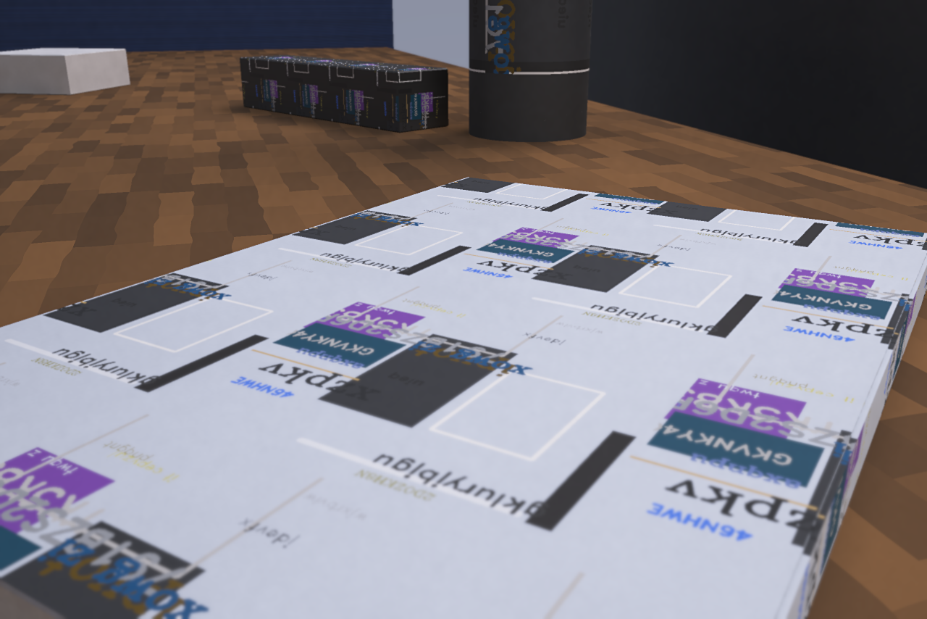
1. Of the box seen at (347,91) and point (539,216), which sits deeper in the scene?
Probably the box seen at (347,91).
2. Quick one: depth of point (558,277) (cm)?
Point (558,277) sits about 22.0 cm away.
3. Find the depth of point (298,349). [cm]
Looks like 17.5 cm.
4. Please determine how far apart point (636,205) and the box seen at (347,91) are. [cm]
My estimate is 34.3 cm.
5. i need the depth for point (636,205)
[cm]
Looks like 29.5 cm.
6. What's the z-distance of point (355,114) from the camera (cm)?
Looks like 58.7 cm.
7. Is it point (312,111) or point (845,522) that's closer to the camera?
Going with point (845,522).
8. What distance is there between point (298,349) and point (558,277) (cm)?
Somewhere around 7.5 cm.
